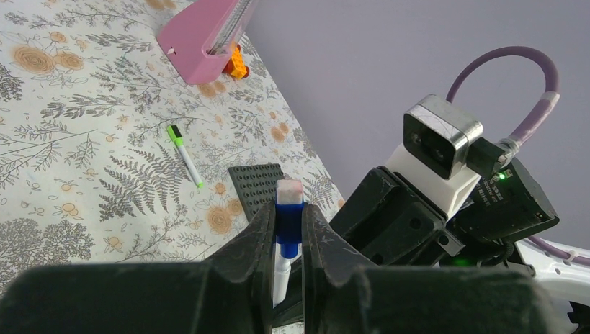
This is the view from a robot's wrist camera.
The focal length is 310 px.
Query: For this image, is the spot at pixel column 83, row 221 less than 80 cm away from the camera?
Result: yes
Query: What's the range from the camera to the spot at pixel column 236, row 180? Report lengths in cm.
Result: 53 cm or so.
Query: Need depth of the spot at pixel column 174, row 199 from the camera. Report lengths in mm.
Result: It's roughly 437 mm from the lens.
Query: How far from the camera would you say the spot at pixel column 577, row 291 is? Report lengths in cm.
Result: I'd estimate 32 cm.
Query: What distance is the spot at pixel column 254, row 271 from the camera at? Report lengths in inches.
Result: Around 3 in.
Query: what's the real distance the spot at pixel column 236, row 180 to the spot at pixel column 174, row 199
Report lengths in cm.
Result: 12 cm
